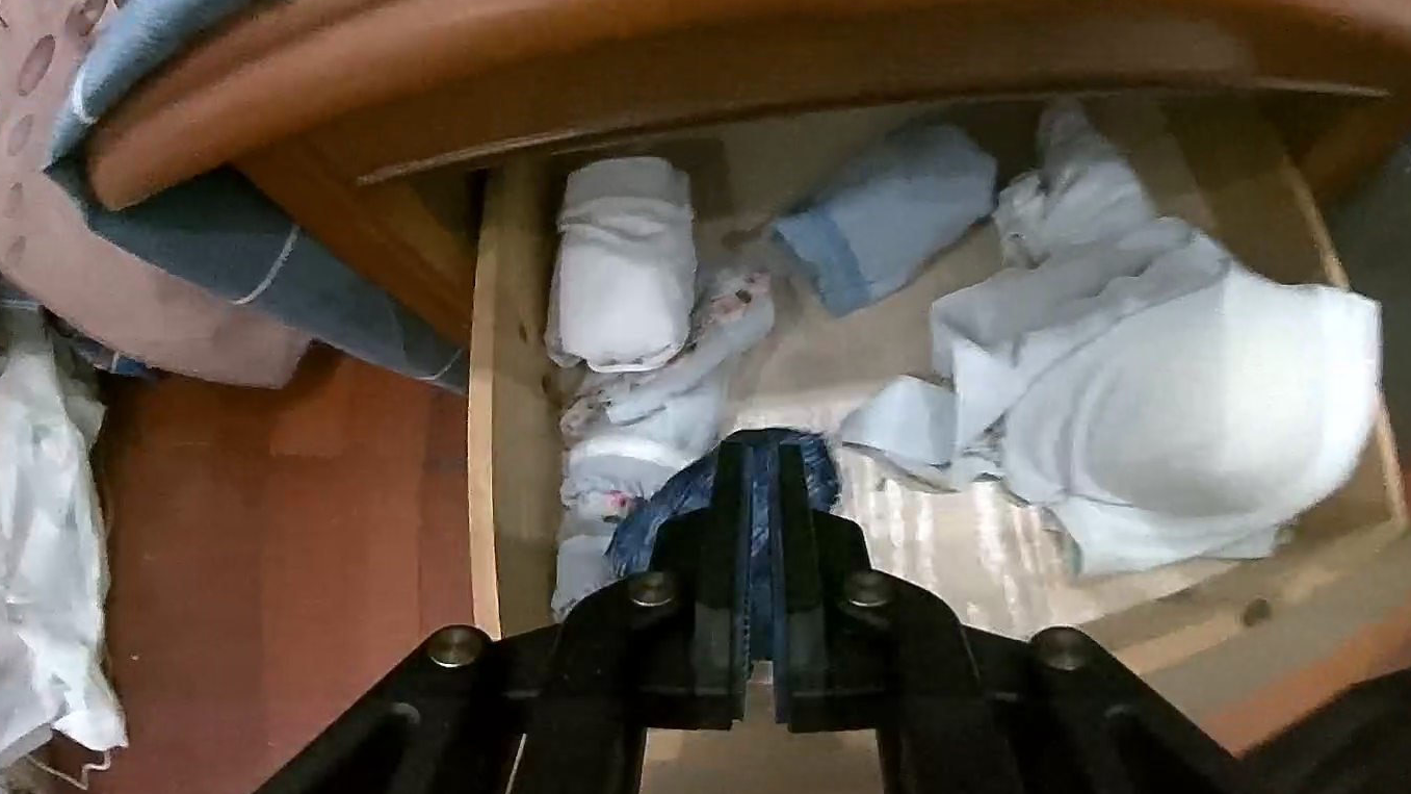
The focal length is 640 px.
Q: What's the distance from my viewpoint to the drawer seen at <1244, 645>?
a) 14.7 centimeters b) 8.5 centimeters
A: a)
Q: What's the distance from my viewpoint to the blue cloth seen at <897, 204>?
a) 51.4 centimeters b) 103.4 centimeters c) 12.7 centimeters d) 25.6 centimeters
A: d)
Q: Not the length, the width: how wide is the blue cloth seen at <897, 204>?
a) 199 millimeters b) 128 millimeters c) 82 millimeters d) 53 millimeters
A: d)
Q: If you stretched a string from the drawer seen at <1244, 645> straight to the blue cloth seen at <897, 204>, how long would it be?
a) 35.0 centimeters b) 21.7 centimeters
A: b)
